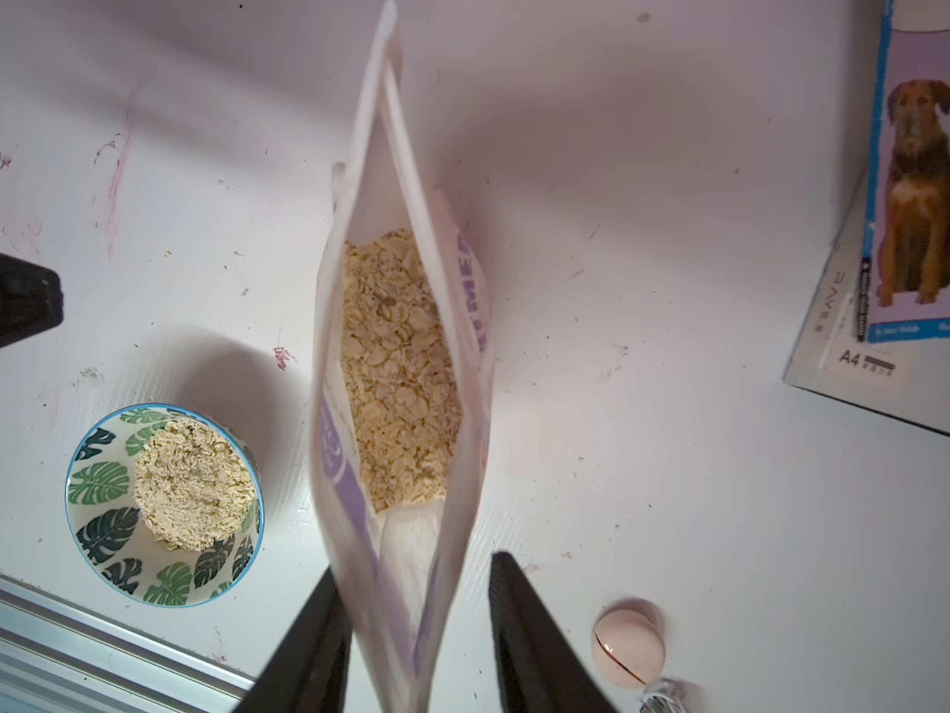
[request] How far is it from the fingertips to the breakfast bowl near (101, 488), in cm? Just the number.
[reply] 26.2
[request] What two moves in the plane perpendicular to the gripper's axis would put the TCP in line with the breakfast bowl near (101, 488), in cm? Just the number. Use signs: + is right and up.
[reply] (-20.5, -10.1)
